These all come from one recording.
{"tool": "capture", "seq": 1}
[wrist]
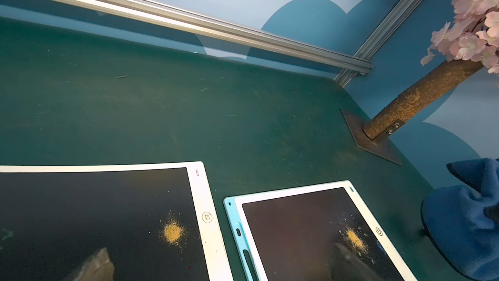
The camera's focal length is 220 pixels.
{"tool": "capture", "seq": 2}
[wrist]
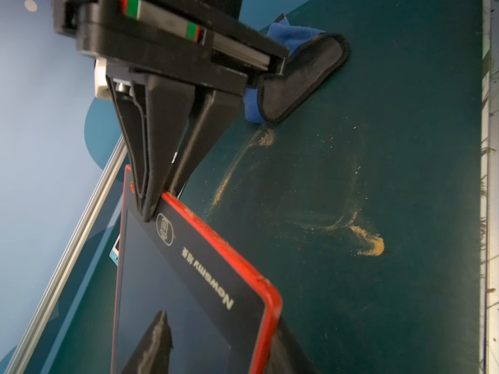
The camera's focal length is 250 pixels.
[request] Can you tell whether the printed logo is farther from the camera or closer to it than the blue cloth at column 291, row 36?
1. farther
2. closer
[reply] 2
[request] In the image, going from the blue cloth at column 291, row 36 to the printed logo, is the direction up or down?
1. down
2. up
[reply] 1
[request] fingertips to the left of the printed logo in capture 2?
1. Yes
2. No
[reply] 2
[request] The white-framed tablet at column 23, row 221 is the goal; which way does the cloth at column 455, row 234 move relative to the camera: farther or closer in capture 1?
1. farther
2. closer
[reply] 2
